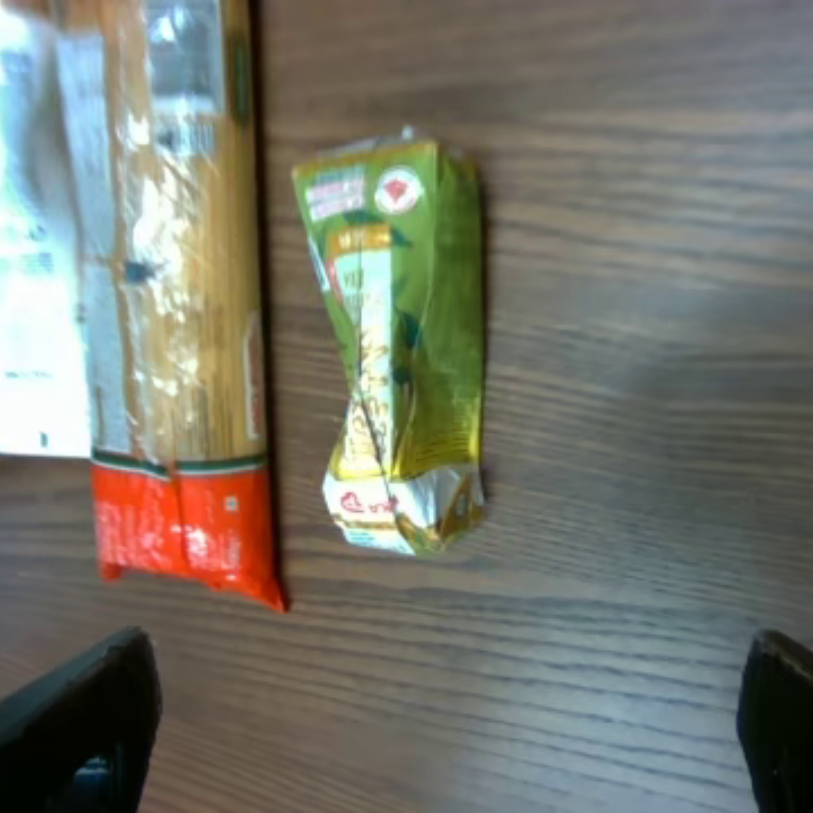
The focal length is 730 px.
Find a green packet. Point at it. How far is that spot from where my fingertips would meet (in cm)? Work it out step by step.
Where the fingertips would meet: pixel (443, 672), depth: about 9.5 cm
Green packet: pixel (389, 199), depth: about 22.7 cm
Forward = object depth - fingertip depth = 22.7 - 9.5 = 13.2 cm
Right of the fingertips: about -1.7 cm
Down from the fingertips: about -9.8 cm
Distance = sqrt(forward^2 + right^2 + down^2) = sqrt(13.2^2 + (-1.7)^2 + (-9.8)^2) = 16.5 cm
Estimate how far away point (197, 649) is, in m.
0.350
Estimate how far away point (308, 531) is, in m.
0.314
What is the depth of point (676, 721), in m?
0.265
